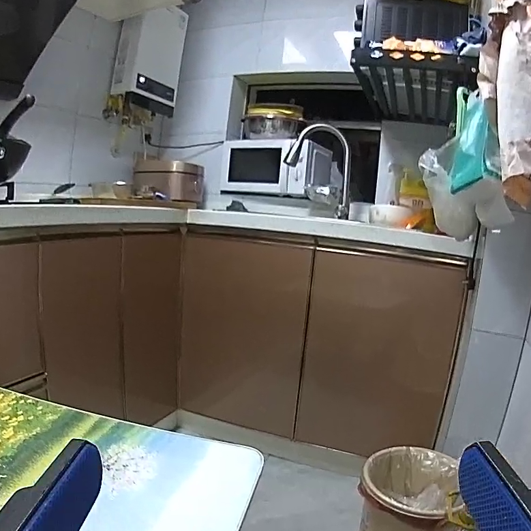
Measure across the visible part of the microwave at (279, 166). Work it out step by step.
Physical size ≈ 54.6 cm
Edge pixels: (222, 165), (340, 169)
Size in the image = √((340 − 222)² + (169 − 165)²) = 118 px
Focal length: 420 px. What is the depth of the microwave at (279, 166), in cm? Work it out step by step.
Distance = focal length × physical size / size in the image = 420 × 54.6 / 118 = 194.3 cm
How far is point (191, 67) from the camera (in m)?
1.803
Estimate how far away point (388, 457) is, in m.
0.977
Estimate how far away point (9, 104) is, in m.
1.087
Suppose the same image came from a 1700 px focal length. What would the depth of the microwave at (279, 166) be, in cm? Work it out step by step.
Distance = focal length × physical size / size in the image = 1700 × 54.6 / 118 = 786.6 cm
